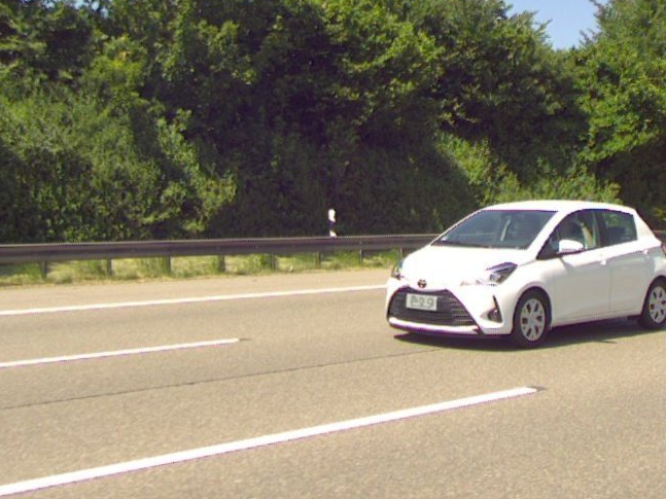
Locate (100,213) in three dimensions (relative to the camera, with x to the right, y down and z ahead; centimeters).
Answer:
(-585, -87, 2531)

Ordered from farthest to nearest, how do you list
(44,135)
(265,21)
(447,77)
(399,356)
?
(447,77), (265,21), (44,135), (399,356)

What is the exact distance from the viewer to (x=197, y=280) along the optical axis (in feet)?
62.2

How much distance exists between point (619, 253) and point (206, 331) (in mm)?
4714

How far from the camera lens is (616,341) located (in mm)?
11149

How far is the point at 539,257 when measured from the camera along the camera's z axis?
10849mm

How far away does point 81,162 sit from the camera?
2547cm

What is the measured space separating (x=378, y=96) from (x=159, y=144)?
7.93 metres

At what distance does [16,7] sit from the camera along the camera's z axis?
2899 cm

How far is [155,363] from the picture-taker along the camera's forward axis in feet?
30.0

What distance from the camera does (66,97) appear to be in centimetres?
2701

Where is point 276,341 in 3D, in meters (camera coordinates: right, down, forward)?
(-0.61, 0.93, 10.79)

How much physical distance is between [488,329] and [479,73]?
2845cm

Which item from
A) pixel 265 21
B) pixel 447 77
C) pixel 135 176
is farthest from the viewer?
pixel 447 77

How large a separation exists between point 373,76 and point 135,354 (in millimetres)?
23171

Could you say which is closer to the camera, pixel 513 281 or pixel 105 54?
pixel 513 281

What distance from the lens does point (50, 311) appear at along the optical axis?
43.3ft

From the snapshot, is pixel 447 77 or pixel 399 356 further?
pixel 447 77

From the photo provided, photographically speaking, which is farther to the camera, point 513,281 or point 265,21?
point 265,21

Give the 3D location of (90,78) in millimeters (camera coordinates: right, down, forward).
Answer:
(-6719, -4531, 27688)

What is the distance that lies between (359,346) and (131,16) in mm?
21603

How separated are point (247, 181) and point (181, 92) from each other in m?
3.08

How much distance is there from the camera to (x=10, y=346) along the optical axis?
10.0m
